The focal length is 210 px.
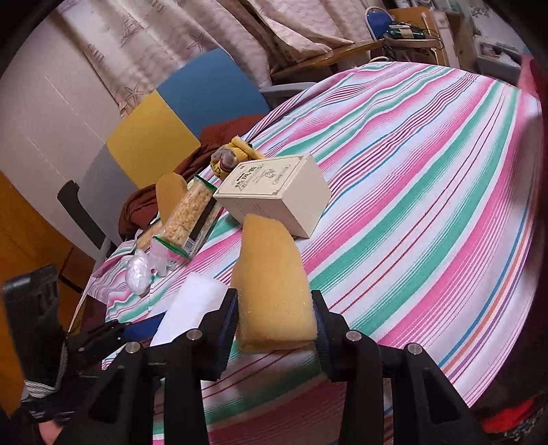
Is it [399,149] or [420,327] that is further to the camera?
[399,149]

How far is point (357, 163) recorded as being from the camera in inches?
7.70

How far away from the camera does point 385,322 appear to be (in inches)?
4.08

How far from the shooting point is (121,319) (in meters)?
0.251

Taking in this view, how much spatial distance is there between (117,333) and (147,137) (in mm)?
964

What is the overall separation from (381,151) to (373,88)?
23.4cm

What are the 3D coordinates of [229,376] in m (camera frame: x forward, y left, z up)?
(0.130, 0.032, -0.101)

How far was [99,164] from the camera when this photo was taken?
30.45 inches

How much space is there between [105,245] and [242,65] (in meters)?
1.229

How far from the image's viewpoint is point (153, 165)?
85.0cm

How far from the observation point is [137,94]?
2.543 feet

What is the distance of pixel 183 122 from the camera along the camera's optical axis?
79.9 centimetres

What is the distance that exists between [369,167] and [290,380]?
7.63 inches

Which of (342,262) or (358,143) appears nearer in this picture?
(342,262)

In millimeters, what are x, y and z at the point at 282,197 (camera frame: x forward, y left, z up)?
(145, -7, 29)

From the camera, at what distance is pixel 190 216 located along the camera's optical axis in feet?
0.777

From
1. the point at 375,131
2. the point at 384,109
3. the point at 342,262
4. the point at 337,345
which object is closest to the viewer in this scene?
the point at 337,345
